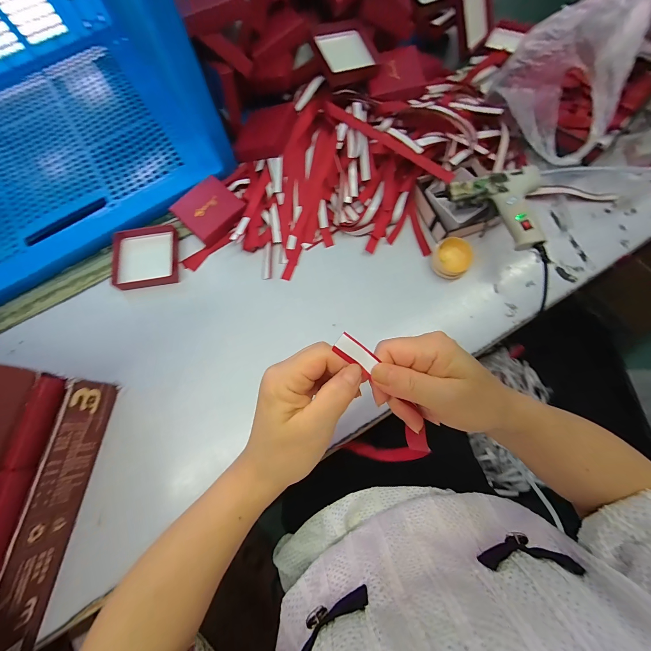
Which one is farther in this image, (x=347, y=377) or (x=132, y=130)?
(x=132, y=130)

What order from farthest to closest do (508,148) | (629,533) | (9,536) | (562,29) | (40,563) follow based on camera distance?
(508,148), (562,29), (40,563), (9,536), (629,533)

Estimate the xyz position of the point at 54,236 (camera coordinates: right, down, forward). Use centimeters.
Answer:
(-44.2, -14.6, 45.8)

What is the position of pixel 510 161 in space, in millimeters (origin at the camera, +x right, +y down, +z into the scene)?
(302, -266, 458)

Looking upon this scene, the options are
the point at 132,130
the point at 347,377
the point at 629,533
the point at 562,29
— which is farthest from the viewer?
the point at 132,130

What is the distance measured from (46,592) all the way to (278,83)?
738mm

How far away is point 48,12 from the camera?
1.803 feet

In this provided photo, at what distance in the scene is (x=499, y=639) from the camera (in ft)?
0.563

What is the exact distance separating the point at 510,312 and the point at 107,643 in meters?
0.504

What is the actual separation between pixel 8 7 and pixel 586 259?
3.601ft

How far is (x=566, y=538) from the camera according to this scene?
0.788ft

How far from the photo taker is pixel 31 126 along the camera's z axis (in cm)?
53.0

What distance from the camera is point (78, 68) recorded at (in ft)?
1.871

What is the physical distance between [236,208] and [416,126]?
1.060 ft

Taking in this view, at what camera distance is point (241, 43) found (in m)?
0.436

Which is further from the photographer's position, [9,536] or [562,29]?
[562,29]

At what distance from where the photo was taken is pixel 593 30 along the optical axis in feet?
1.122

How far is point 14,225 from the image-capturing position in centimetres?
45.9

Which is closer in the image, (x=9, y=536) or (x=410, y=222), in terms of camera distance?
(x=9, y=536)

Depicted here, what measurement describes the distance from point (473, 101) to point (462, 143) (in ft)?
0.360

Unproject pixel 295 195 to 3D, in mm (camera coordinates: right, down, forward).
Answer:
(-47, -203, 440)

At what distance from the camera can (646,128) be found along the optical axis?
1.417ft

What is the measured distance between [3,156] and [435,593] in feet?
2.912
